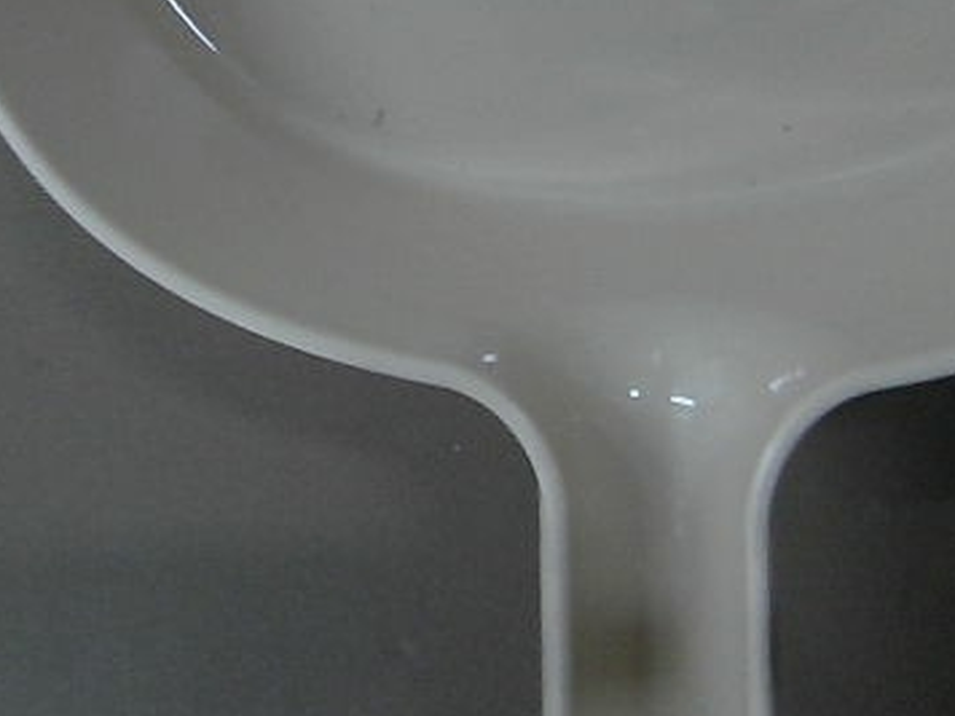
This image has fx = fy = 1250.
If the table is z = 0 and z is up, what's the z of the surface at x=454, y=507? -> 0.0 cm
